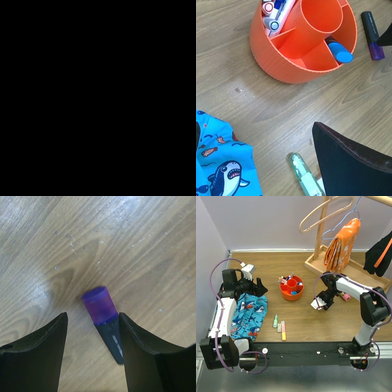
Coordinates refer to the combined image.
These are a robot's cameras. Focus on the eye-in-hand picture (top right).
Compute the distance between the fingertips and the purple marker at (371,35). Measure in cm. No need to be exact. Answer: It measures 38cm.
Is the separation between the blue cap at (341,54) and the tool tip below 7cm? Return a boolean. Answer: false
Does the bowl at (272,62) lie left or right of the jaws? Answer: For the bowl at (272,62), it's right.
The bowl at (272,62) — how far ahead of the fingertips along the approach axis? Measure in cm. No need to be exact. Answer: 14cm from the fingertips.
